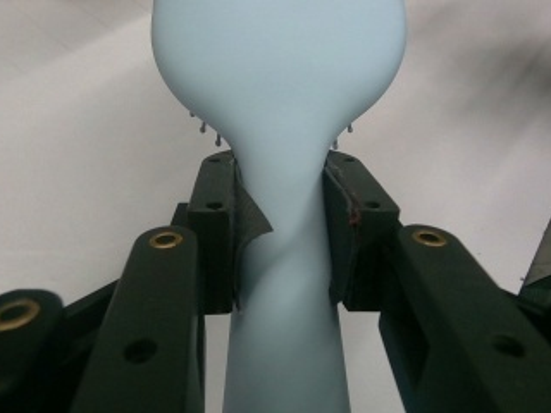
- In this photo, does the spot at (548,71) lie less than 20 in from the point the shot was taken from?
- Yes
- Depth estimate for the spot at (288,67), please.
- 3.5 in
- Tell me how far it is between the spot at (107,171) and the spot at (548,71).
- 12.7 in
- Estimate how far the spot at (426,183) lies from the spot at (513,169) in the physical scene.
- 2.5 in
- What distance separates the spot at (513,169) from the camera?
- 9.2 in
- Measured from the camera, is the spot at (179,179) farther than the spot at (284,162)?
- Yes
